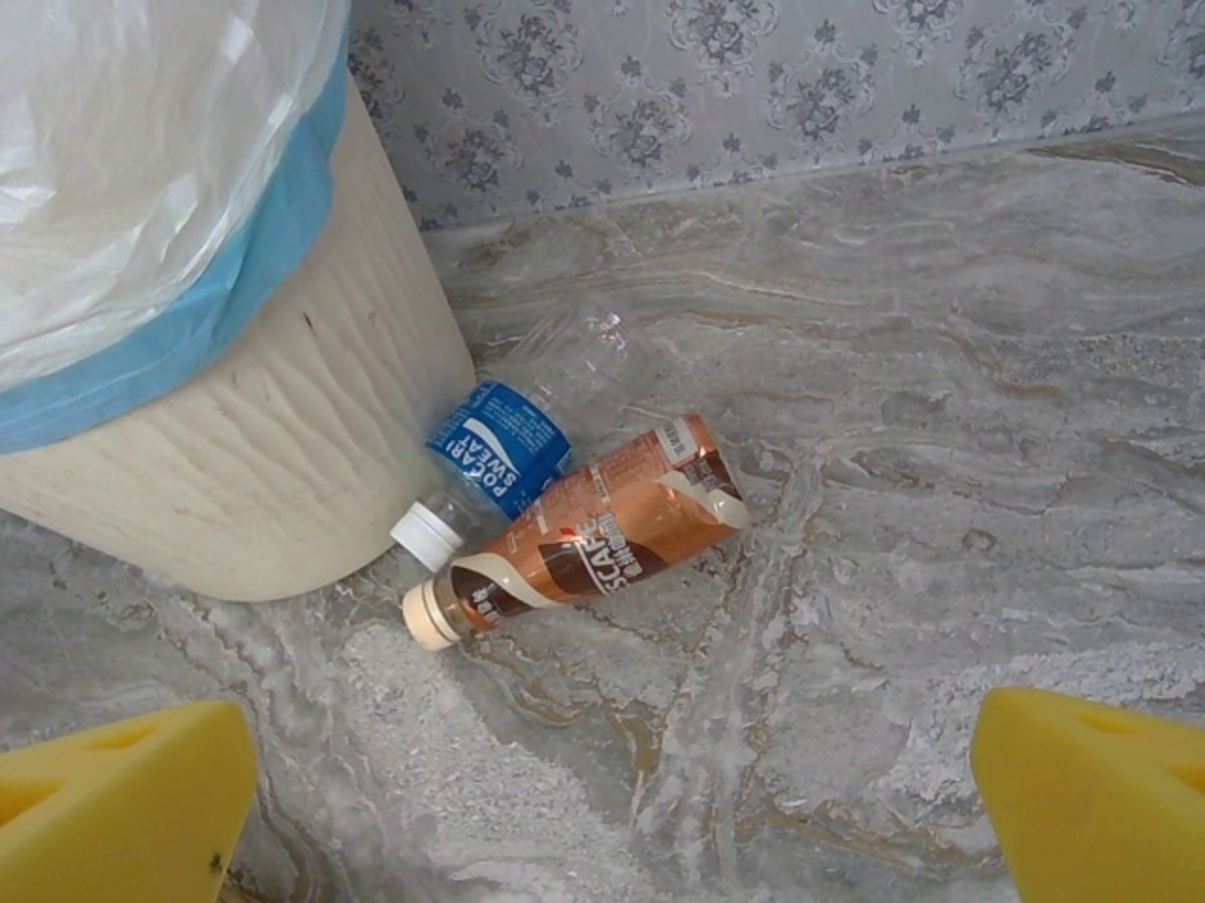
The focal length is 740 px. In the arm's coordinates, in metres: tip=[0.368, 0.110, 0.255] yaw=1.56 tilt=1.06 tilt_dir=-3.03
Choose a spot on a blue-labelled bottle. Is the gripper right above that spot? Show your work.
Blue-labelled bottle: at (595, 339)
Where the gripper would land: (737, 880)
Offset right in the image ≈ -0.045 m
Offset up in the image ≈ 0.252 m
Image right, in the arm's axes = (cos(yaw), sin(yaw)) = (cos(1.56), sin(1.56)) = (0.011, 1.000)
Image up, in the arm's axes = (-sin(yaw), cos(yaw)) = (-1.000, 0.011)
Move = offset right × image right + offset up × image up = -0.045 × (0.011, 1.000) + 0.252 × (-1.000, 0.011) = (-0.252, -0.042) m
Target = tip + move = (0.368, 0.110) + (-0.252, -0.042) = (0.116, 0.068) m
Distance to move = √((-0.252)² + (-0.042)²) = 0.255 m
Lined up (within 0.02 m)? 0.255 ≥ 0.02, so no
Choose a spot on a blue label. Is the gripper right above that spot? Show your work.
Blue label: at (499, 441)
Where the gripper would land: (737, 880)
Offset right in the image ≈ -0.086 m
Offset up in the image ≈ 0.175 m
Image right, in the arm's axes = (cos(yaw), sin(yaw)) = (cos(1.56), sin(1.56)) = (0.011, 1.000)
Image up, in the arm's axes = (-sin(yaw), cos(yaw)) = (-1.000, 0.011)
Move = offset right × image right + offset up × image up = -0.086 × (0.011, 1.000) + 0.175 × (-1.000, 0.011) = (-0.176, -0.084) m
Target = tip + move = (0.368, 0.110) + (-0.176, -0.084) = (0.192, 0.026) m
Distance to move = √((-0.176)² + (-0.084)²) = 0.195 m
Lined up (within 0.02 m)? 0.195 ≥ 0.02, so no
